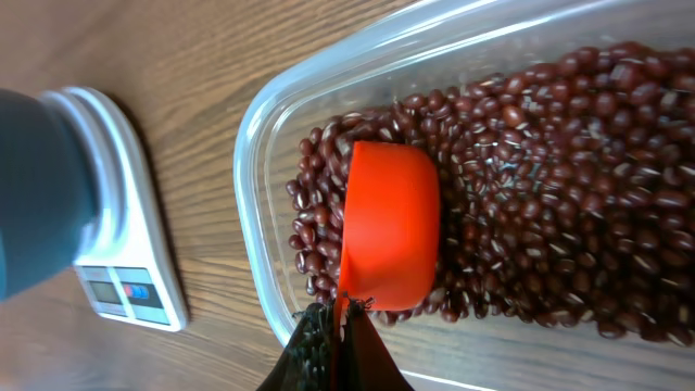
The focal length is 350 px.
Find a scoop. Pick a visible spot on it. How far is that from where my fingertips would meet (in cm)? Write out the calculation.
Where the fingertips would meet: pixel (343, 323), depth ≈ 9.5 cm
Scoop: pixel (392, 197), depth ≈ 11.4 cm
Forward = object depth - fingertip depth = 11.4 - 9.5 = 1.9 cm
Right of the fingertips ≈ 1.6 cm
Down from the fingertips ≈ -3.4 cm
Straight-line distance = √(forward² + right² + down²) = √(1.9² + 1.6² + (-3.4)²) = 4.2 cm
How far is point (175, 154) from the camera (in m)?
0.273
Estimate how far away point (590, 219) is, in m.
0.109
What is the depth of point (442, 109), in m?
0.128
